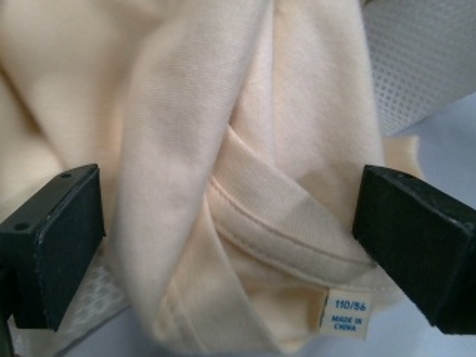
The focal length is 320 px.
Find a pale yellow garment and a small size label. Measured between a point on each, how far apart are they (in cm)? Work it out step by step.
Pale yellow garment: at (238, 171), depth ≈ 8.5 cm
Small size label: at (348, 313), depth ≈ 9.0 cm
Offset across the image ≈ 5.1 cm
Depth offset = 9.0 - 8.5 = 0.5 cm
Straight-line distance = sqrt(offset across the image^2 + depth offset^2) = sqrt(5.1^2 + 0.5^2) = 5.1 cm
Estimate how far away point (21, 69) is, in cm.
9.4
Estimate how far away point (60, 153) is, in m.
0.096
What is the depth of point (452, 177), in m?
0.177
